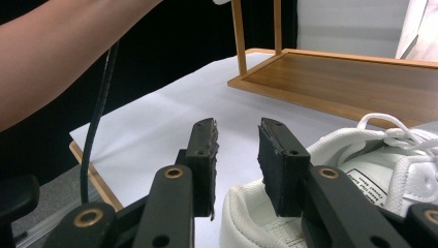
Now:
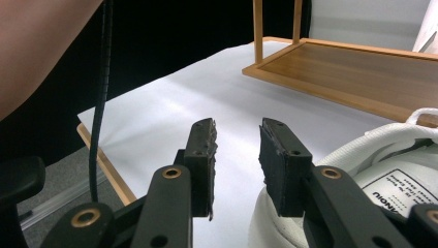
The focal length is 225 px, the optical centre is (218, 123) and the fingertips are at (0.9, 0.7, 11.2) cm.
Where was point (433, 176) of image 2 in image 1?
[384, 173]
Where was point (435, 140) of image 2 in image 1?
[385, 141]
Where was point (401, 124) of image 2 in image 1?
[349, 128]
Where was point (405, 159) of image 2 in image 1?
[363, 159]
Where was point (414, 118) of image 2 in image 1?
[363, 122]
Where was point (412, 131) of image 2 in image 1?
[358, 134]
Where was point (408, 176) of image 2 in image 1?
[363, 174]
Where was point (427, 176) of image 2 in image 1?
[378, 173]
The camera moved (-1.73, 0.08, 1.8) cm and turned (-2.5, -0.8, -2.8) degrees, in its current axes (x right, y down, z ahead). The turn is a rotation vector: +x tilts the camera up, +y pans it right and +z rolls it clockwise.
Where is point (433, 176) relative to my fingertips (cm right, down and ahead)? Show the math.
Same point in image 1: (384, 173)
Lens distortion: small
Corrected for the turn = (384, 173) rotated by (2.5, 0.8, 2.8) degrees = (385, 171)
Shift in x = 385 − 433 = -48 px
Pixels from centre = 385 − 218 = 167 px
Depth = (focal length × move right − pixels from centre × move ahead) / shift = (225 × (-1.73) − 167 × 1.8) / (-48) = (-389.25 − 300.6) / (-48) = -689.85 / (-48) = 14.4 cm
Right of the camera = (x − centre x) × depth / focal length = (433 − 218) × 14.4 / 225 = 13.8 cm
Down from the camera = (y − centre y) × depth / focal length = (176 − 123) × 14.4 / 225 = 3.4 cm
From the fingertips = (right, down, depth) − fingertips = (13.8, 3.4, 14.4) − (0.9, 0.7, 11.2) = (12.9, 2.7, 3.2) cm
Would the fingertips close on that exact spot? no
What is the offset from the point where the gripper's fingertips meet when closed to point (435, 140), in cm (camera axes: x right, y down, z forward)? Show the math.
Same point in image 1: (385, 141)
Lens distortion: small
Corrected for the turn = (385, 141) rotated by (2.5, 0.8, 2.8) degrees = (389, 140)
Shift in x = 389 − 435 = -46 px
Pixels from centre = 389 − 218 = 171 px
Depth = (focal length × move right − pixels from centre × move ahead) / shift = (225 × (-1.73) − 171 × 1.8) / (-46) = (-389.25 − 307.8) / (-46) = -697.05 / (-46) = 15.2 cm
Right of the camera = (x − centre x) × depth / focal length = (435 − 218) × 15.2 / 225 = 14.7 cm
Down from the camera = (y − centre y) × depth / focal length = (140 − 123) × 15.2 / 225 = 1.1 cm
From the fingertips = (right, down, depth) − fingertips = (14.7, 1.1, 15.2) − (0.9, 0.7, 11.2) = (13.8, 0.4, 4.0) cm
Would the fingertips close on that exact spot? no
